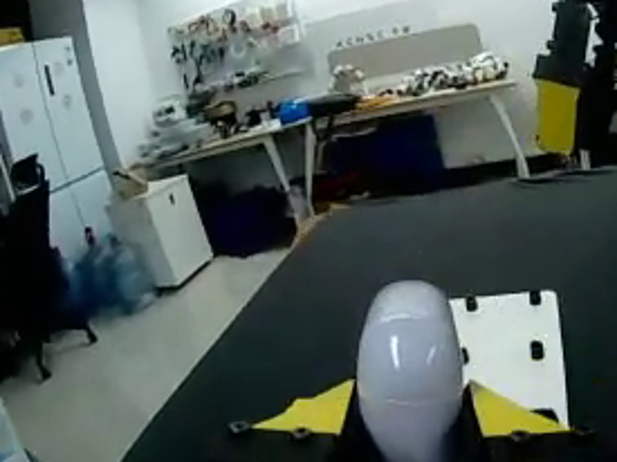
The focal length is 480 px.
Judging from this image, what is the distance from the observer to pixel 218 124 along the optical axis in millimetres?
3459

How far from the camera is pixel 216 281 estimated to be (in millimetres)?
2877

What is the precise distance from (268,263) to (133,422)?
1408 mm

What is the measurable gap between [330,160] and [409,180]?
0.53 m

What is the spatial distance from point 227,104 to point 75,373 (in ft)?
7.29

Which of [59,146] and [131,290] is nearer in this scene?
[131,290]

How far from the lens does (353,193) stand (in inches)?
118.83

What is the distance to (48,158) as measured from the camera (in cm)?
296.0

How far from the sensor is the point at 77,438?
66.96 inches

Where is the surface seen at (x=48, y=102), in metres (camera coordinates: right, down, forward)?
(-1.928, -0.866, 2.963)

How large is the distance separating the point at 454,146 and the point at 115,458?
271.0 centimetres

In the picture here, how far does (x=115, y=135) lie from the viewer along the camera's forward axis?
3.43 meters

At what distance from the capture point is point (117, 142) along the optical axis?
11.287 ft

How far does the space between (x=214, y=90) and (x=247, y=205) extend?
3.655 feet

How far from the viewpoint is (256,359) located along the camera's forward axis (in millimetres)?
468

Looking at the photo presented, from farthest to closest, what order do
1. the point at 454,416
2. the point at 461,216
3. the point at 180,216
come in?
1. the point at 180,216
2. the point at 461,216
3. the point at 454,416

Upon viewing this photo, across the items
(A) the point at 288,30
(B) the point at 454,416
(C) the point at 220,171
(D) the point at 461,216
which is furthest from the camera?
(C) the point at 220,171

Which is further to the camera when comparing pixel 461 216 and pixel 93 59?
pixel 93 59

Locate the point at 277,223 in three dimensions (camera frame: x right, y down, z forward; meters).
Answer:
(-0.211, -0.051, 3.173)

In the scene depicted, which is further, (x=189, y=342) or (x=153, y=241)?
(x=153, y=241)

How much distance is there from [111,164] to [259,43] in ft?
4.83

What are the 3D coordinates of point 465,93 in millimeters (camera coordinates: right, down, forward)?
(852, -771, 2444)

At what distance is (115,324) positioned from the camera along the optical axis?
2.70 metres
